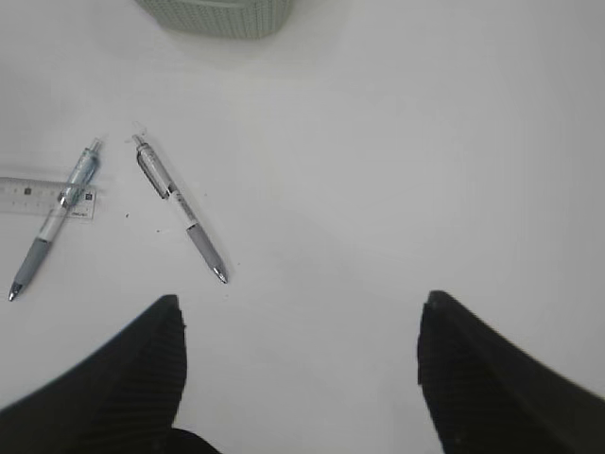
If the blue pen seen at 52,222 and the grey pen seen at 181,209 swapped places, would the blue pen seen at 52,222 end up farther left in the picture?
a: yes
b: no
b

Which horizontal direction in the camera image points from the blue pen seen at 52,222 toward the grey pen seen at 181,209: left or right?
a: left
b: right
b

